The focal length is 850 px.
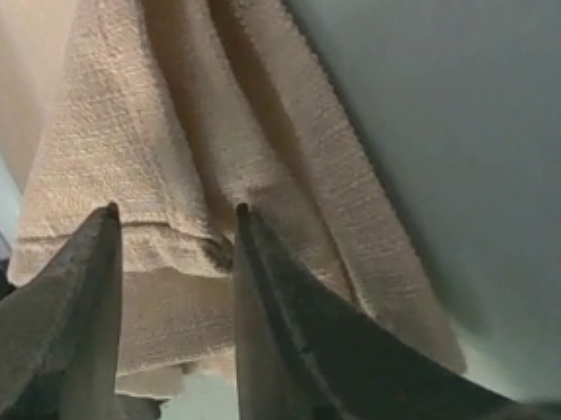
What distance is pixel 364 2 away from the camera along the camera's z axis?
4.45 inches

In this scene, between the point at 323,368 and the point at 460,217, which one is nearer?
the point at 323,368

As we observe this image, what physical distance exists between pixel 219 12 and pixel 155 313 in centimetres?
6.5

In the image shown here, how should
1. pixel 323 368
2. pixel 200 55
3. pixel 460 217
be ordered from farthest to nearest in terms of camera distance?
pixel 200 55, pixel 460 217, pixel 323 368

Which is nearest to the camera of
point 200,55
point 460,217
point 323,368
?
point 323,368

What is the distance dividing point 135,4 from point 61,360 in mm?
76

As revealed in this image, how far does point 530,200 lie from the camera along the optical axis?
0.103 meters

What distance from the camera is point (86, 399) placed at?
0.091m

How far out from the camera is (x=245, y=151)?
0.141 metres

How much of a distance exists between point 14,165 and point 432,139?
0.974 feet

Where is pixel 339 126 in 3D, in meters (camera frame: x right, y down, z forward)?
(0.008, -0.013, 0.127)

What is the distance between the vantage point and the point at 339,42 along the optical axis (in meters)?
0.122

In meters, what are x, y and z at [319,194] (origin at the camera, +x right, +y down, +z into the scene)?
(0.006, -0.003, 0.135)

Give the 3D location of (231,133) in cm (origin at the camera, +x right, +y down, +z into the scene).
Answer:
(-0.9, -1.3, 14.1)

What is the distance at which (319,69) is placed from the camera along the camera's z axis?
12.7cm

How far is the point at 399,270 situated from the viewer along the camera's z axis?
0.427ft

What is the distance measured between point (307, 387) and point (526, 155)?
4.2 cm

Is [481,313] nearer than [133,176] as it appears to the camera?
Yes

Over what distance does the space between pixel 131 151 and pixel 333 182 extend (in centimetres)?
4.0

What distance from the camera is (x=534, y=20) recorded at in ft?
0.293

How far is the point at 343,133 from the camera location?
12.8 cm

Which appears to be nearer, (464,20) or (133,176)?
(464,20)

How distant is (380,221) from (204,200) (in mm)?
33
